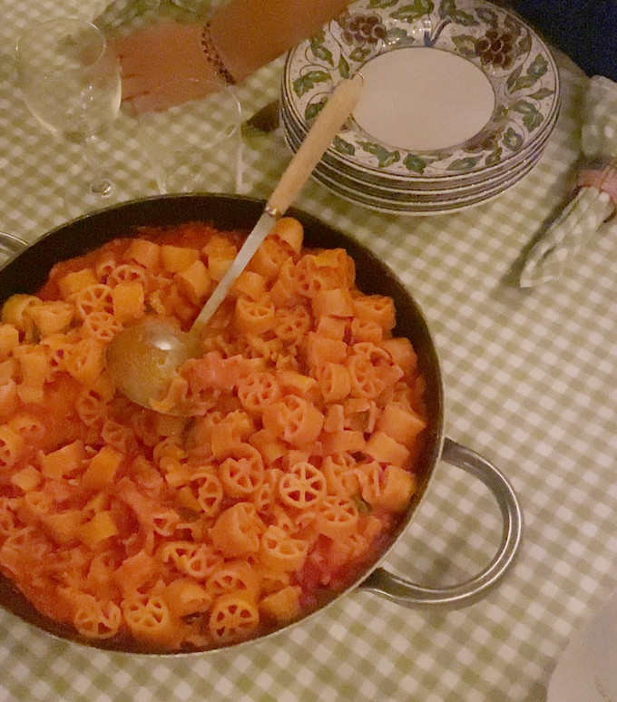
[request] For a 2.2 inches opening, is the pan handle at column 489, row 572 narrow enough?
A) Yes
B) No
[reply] B
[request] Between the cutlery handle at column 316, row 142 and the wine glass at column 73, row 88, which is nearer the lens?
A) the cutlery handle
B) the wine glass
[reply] A
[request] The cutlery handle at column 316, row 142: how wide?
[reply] 0.7 inches
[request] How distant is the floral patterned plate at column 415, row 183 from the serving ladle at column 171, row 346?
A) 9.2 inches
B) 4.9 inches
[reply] A
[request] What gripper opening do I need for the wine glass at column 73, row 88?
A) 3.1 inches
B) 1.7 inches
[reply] A
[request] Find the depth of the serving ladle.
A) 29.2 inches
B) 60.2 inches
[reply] A
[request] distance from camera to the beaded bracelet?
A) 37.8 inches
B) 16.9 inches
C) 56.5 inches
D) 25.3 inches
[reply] A
